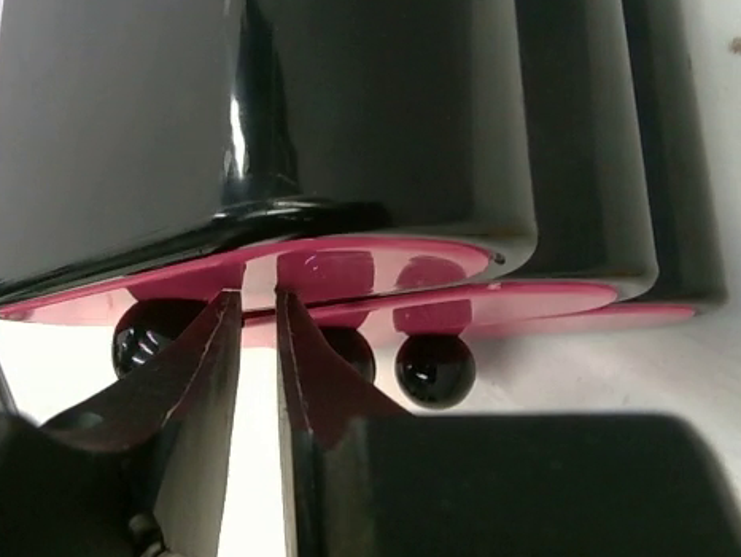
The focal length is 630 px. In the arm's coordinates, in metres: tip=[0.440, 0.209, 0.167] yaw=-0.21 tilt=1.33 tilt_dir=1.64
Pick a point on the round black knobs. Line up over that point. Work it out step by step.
Round black knobs: at (436, 370)
Where the gripper would land: (258, 306)
Error right in the image ≈ -0.018 m (as if seen from straight overhead; perspective puts the point's pixel right of the landing spot)
Error up in the image ≈ -0.006 m
Image right, in the arm's axes = (cos(yaw), sin(yaw)) = (cos(-0.21), sin(-0.21)) = (0.978, -0.208)
Image up, in the arm's axes = (-sin(yaw), cos(yaw)) = (0.208, 0.978)
Move = error right × image right + error up × image up = -0.018 × (0.978, -0.208) + (-0.006) × (0.208, 0.978) = (-0.019, -0.002) m
New position = tip + move = (0.440, 0.209) + (-0.019, -0.002) = (0.421, 0.207) m
Length of the move = √((-0.019)² + (-0.002)²) = 0.019 m
Lined up before the move (within 0.02 m)? 0.019 < 0.02, so yes
